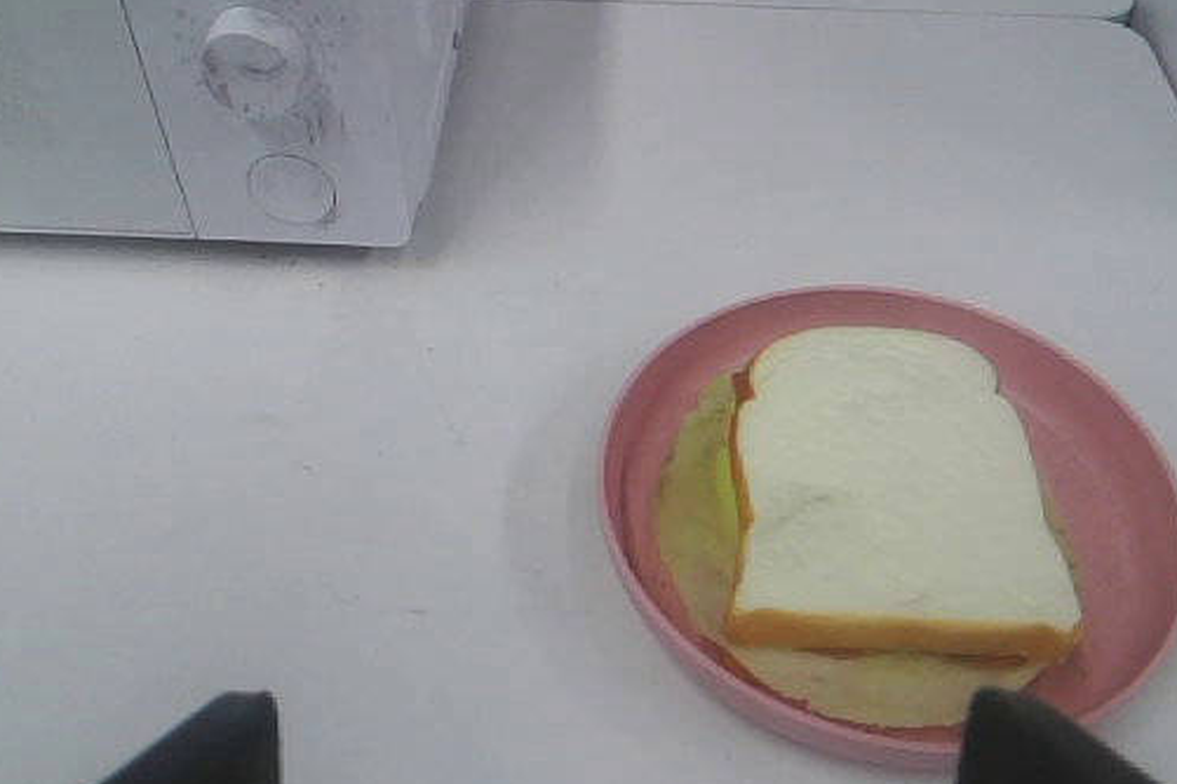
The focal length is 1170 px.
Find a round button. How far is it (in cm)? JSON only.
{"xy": [290, 188], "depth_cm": 49.5}
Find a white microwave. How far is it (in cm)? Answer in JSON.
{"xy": [165, 95], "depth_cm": 46.1}
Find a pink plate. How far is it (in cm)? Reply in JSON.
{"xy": [1117, 491], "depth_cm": 44.8}
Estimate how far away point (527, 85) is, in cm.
63.6
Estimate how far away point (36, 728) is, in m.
0.388
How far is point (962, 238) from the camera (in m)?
0.564
